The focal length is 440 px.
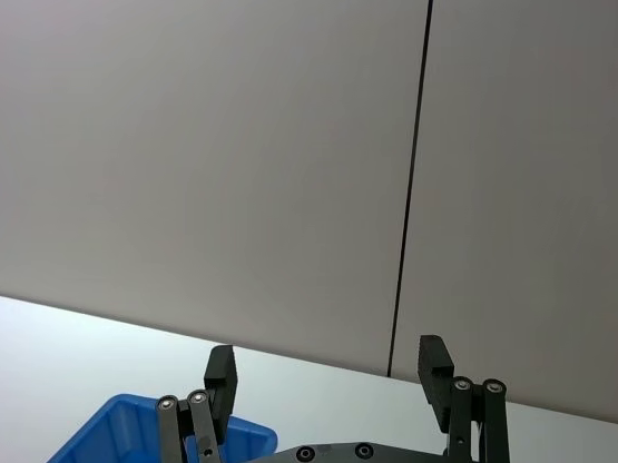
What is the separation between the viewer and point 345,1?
0.44 m

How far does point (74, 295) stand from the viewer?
2.285ft

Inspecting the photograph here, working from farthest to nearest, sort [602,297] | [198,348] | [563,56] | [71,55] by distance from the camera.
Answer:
[198,348], [71,55], [602,297], [563,56]

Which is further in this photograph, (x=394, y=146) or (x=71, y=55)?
(x=71, y=55)

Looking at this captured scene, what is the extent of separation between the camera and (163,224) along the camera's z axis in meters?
0.60

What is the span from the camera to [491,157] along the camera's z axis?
17.70 inches

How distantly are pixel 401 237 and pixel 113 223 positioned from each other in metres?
0.40

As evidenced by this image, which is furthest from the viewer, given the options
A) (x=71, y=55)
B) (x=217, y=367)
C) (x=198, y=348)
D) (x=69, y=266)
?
(x=69, y=266)

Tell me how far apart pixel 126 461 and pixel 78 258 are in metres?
0.34

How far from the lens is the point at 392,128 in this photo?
0.47 metres

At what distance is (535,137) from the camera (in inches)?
16.95

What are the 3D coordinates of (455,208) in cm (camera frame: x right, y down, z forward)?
(16.1, -2.5, 47.9)

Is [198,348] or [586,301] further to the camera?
[198,348]

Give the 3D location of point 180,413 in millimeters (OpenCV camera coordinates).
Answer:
(-42, 60, 143)

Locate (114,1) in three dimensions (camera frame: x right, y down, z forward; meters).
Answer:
(-0.223, -0.263, 0.507)

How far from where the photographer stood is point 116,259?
2.122ft

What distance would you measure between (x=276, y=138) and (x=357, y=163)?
9.9 centimetres

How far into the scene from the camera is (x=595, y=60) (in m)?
0.39

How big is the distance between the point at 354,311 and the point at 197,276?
22.4cm

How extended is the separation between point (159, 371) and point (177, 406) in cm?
47.8

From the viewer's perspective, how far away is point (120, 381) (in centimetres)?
56.2

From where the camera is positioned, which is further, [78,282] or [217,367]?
[78,282]

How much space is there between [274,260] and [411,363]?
22.3 cm
